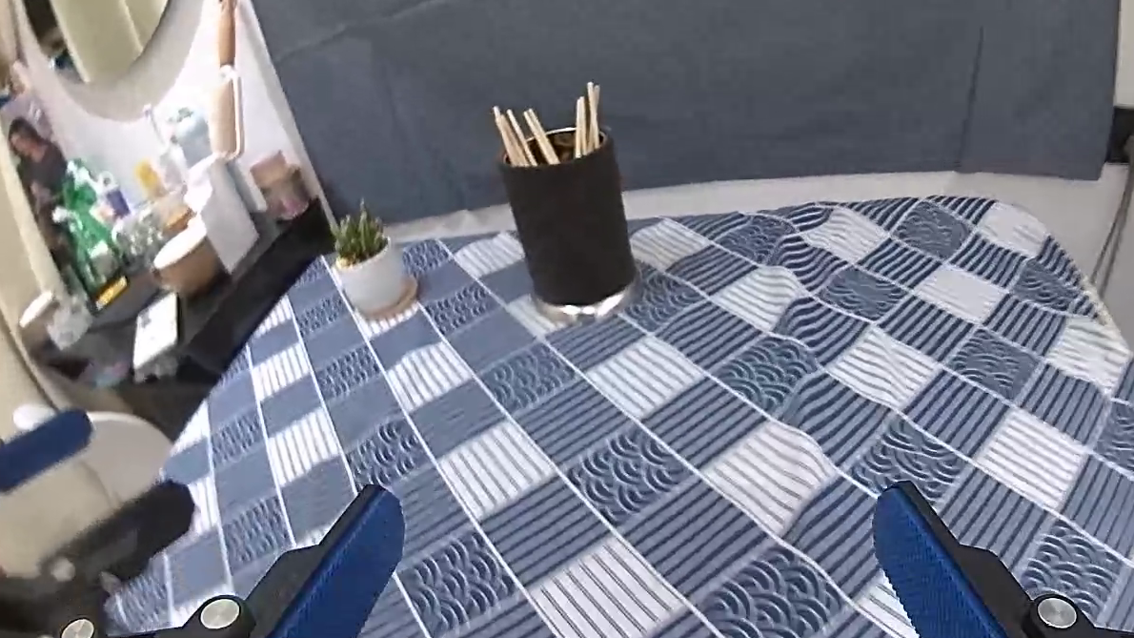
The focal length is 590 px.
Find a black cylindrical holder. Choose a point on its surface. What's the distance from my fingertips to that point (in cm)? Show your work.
Where the fingertips would meet: pixel (635, 488), depth ≈ 12.9 cm
Black cylindrical holder: pixel (571, 236), depth ≈ 52.4 cm
Forward = object depth − fingertip depth = 52.4 − 12.9 = 39.5 cm
Right of the fingertips ≈ -5.5 cm
Down from the fingertips ≈ -11.8 cm
Straight-line distance = √(forward² + right² + down²) = √(39.5² + (-5.5)² + (-11.8)²) = 41.6 cm
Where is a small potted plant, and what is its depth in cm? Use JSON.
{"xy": [371, 259], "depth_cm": 59.5}
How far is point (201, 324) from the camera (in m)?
0.593
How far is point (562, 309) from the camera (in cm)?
57.7
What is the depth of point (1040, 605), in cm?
6.5
